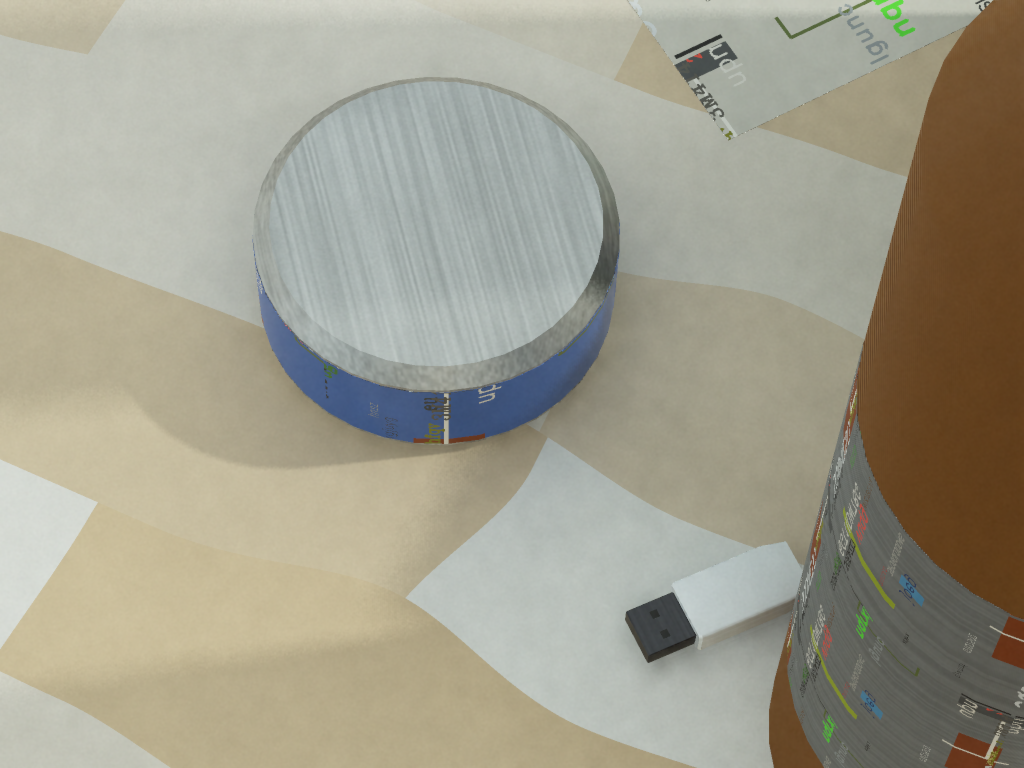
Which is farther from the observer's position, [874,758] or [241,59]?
[241,59]

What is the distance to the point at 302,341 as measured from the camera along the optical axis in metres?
0.648

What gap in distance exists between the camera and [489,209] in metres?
0.661

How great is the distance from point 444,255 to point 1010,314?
0.828ft

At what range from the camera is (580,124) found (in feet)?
2.343

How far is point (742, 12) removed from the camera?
28.78 inches

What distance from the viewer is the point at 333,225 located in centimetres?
65.8

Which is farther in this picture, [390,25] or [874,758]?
[390,25]

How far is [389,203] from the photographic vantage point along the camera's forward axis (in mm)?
661

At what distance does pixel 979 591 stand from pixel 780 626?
0.555ft

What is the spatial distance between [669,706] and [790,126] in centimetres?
15.9

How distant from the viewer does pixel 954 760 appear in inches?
21.36

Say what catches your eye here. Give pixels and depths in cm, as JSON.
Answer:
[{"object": "can", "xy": [436, 260], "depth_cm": 65.4}]

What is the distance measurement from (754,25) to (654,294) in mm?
84

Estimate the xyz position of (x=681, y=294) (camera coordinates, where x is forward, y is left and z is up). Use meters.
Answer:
(0.691, -0.041, 0.022)

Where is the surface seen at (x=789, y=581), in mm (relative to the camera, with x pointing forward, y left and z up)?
(647, -63, -45)

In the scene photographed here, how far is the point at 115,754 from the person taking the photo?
63.2 centimetres

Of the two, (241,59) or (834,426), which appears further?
(241,59)
